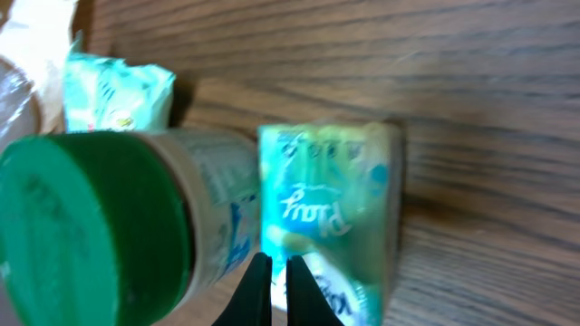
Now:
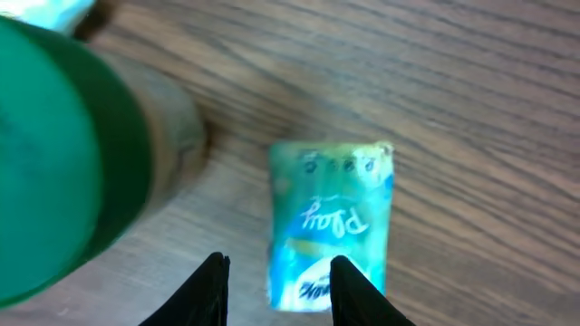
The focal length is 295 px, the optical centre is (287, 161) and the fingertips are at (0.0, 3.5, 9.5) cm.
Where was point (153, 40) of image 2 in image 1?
[223, 103]
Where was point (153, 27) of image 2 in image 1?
[223, 91]
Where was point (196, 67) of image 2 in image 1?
[259, 116]
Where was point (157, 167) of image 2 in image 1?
[196, 230]
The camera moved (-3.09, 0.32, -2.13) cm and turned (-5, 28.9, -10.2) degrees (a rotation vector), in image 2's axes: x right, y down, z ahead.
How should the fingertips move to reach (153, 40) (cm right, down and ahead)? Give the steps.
Match in image 1: (223, 103)
Lens distortion: small
With the camera's turn undone = (223, 103) rotated by (5, -28.9, 10.2) degrees = (45, 24)
Shift in x = 45 - 153 = -108 px
Pixels from centre = 45 - 287 = -242 px
Depth = (focal length * move right - pixels from centre * move ahead) / shift = (295 * (-3.09) - (-242) * (-2.13)) / (-108) = (-911.55 - 515.46) / (-108) = -1427.01 / (-108) = 13.2 cm
Right of the camera = (x - centre x) * depth / focal length = (153 - 287) * 13.2 / 295 = -6.0 cm
Down from the camera = (y - centre y) * depth / focal length = (40 - 161) * 13.2 / 295 = -5.4 cm
Offset = (right, down, depth) - fingertips = (-6.0, -5.4, 13.2) - (0.0, 3.5, 9.5) = (-6.0, -8.9, 3.7) cm
Between the fingers? no
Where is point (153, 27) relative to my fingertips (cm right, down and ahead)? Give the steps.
Match in image 1: (223, 91)
Lens distortion: small
With the camera's turn undone = (223, 91) rotated by (5, -28.9, 10.2) degrees = (48, 8)
Shift in x = 48 - 153 = -105 px
Pixels from centre = 48 - 287 = -239 px
Depth = (focal length * move right - pixels from centre * move ahead) / shift = (295 * (-3.09) - (-239) * (-2.13)) / (-105) = (-911.55 - 509.07) / (-105) = -1420.62 / (-105) = 13.5 cm
Right of the camera = (x - centre x) * depth / focal length = (153 - 287) * 13.5 / 295 = -6.1 cm
Down from the camera = (y - centre y) * depth / focal length = (27 - 161) * 13.5 / 295 = -6.1 cm
Offset = (right, down, depth) - fingertips = (-6.1, -6.1, 13.5) - (0.0, 3.5, 9.5) = (-6.1, -9.6, 4.0) cm
Between the fingers? no
